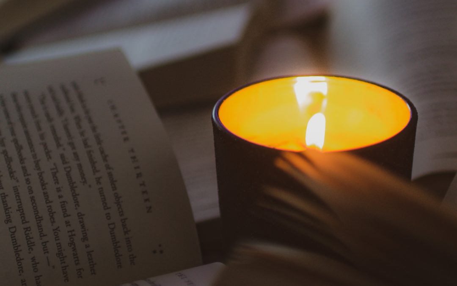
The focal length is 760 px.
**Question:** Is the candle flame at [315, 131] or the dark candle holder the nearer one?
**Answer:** the dark candle holder

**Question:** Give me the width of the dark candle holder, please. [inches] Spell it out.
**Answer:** three inches

